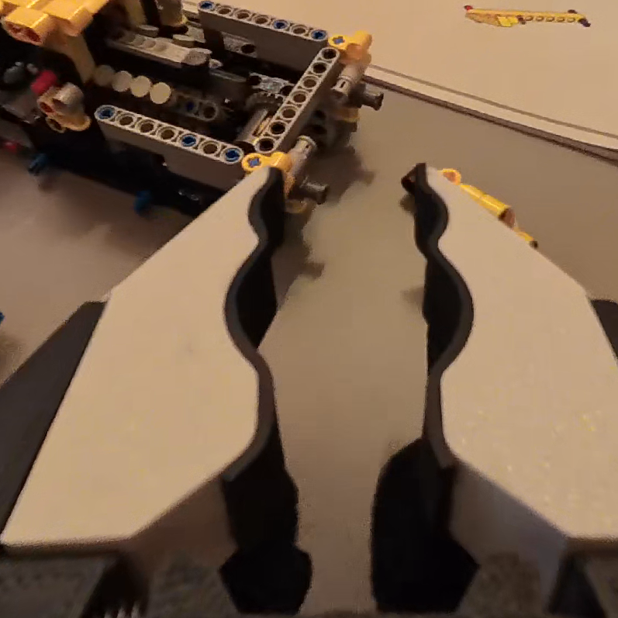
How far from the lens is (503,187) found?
9.13 inches

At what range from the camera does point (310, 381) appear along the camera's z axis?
0.20m

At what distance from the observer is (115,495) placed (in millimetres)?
72

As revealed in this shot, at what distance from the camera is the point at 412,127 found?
251mm

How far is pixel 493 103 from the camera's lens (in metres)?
0.25

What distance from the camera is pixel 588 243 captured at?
8.52 inches

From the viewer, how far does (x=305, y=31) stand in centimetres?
22.1
